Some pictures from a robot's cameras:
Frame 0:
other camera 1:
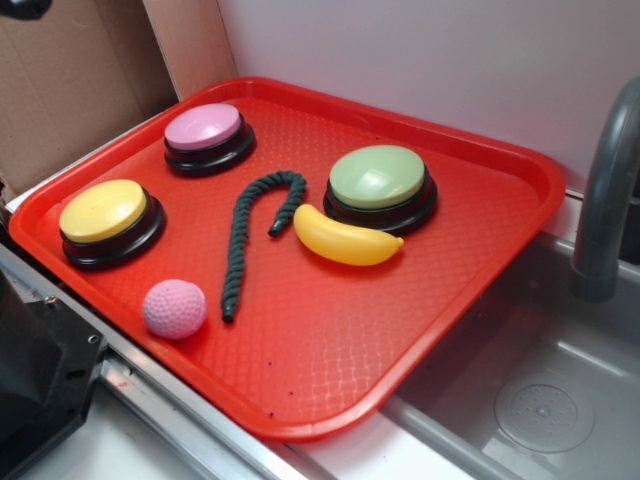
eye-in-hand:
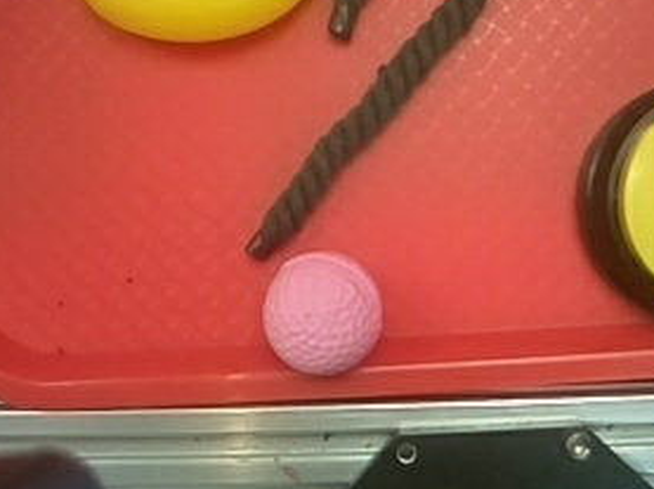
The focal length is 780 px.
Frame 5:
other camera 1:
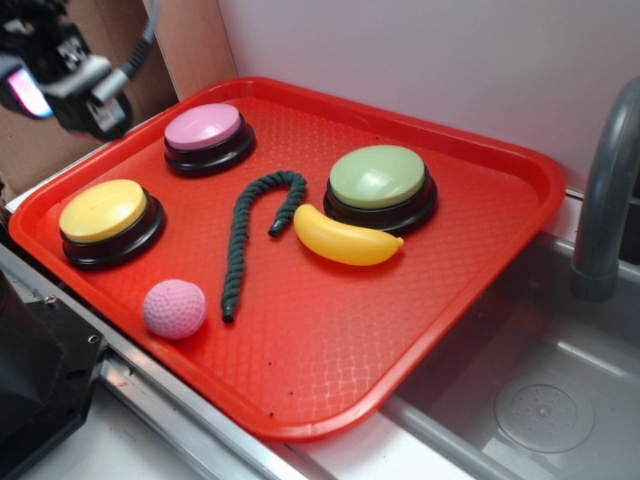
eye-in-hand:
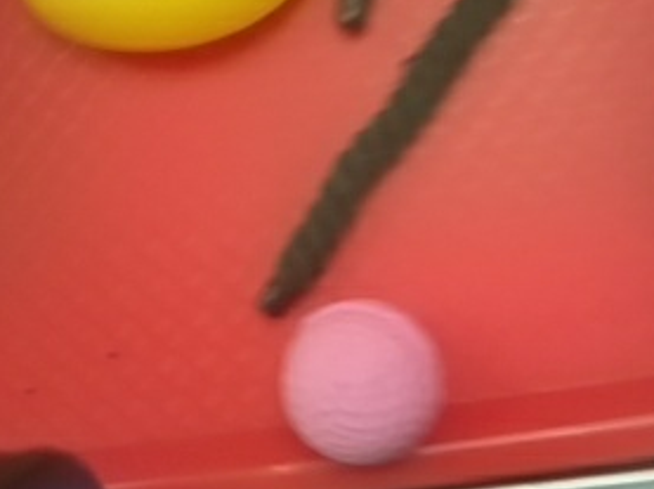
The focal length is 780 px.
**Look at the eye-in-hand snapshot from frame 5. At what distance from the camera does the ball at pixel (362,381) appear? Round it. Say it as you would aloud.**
nineteen centimetres

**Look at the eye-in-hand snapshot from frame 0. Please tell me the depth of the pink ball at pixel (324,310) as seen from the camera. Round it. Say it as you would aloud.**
twenty-six centimetres

